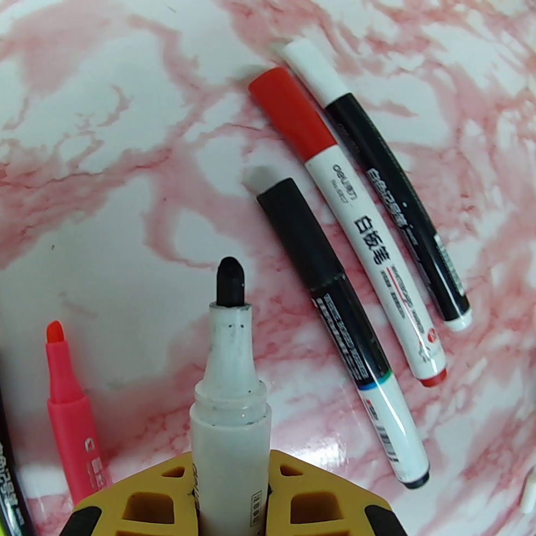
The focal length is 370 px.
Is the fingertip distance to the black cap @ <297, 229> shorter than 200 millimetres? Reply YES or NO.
YES
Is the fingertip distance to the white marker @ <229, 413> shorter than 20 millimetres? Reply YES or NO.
NO
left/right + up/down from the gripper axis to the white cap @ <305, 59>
right 40 millimetres, then up 105 millimetres
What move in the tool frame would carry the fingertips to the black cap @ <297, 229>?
right 30 millimetres, then up 42 millimetres, then forward 56 millimetres
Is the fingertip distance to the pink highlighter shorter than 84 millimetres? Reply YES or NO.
YES
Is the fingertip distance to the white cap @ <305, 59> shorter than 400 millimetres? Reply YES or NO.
YES
